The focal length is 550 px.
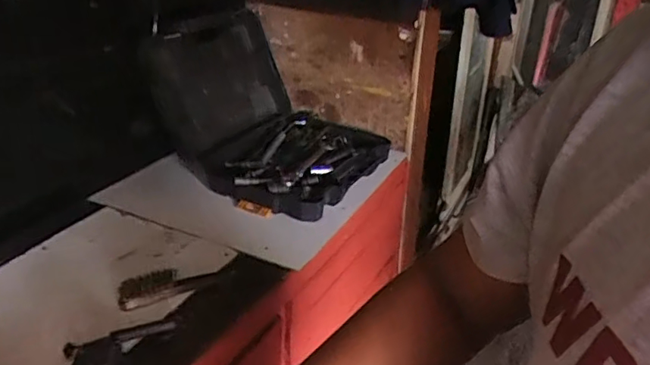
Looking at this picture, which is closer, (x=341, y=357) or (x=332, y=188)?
(x=341, y=357)

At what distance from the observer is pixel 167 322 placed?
92.0 cm

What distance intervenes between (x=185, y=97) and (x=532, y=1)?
197.3 cm

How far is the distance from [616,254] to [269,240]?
0.953m

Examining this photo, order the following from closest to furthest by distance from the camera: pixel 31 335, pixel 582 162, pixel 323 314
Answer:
1. pixel 582 162
2. pixel 31 335
3. pixel 323 314

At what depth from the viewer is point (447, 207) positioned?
2.271 m

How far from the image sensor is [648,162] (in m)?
0.240

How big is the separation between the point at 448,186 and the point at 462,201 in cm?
16.4

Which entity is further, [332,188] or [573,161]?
[332,188]

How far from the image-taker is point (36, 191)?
47.21 inches

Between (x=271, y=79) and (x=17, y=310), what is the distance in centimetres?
87.4

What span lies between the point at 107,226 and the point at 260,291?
15.45 inches

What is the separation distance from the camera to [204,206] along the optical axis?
1282 mm

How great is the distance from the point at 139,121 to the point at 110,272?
388 millimetres

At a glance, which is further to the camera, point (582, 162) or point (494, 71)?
point (494, 71)

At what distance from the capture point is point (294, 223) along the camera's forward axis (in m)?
1.208

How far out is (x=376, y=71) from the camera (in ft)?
4.869

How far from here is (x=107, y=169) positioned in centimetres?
129.9

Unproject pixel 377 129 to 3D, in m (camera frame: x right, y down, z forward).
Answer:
(0.145, -0.145, 1.531)

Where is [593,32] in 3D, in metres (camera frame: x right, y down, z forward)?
(1.072, -0.600, 2.215)

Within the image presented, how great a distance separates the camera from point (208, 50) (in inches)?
53.91

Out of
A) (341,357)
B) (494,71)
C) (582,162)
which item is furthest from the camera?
(494,71)

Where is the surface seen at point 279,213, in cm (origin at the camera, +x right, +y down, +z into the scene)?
(-10.3, 6.9, 124.7)
